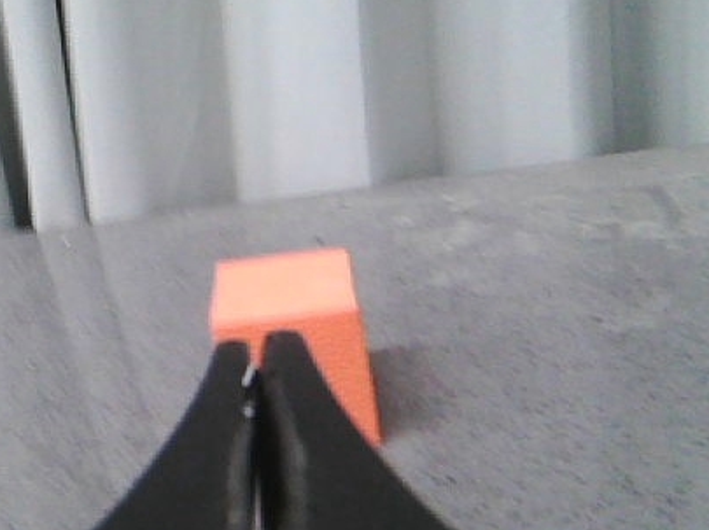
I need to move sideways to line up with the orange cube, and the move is 0.8 cm right.
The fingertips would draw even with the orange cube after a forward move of 21.3 cm.
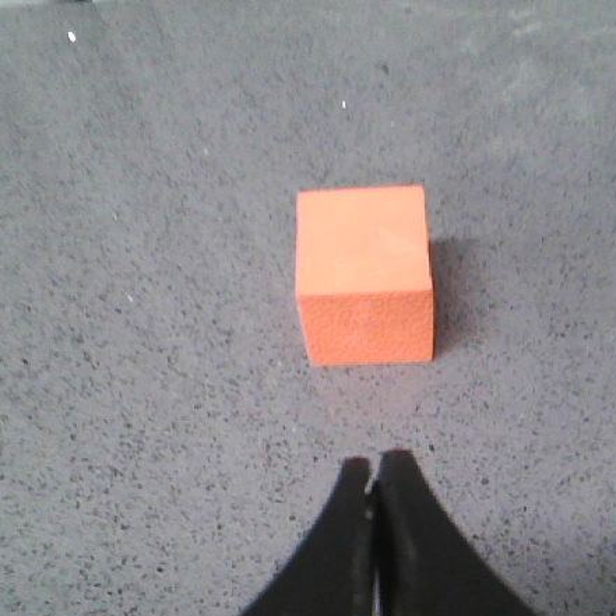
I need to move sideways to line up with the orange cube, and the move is 1.0 cm left.
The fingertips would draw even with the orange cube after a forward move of 20.0 cm.
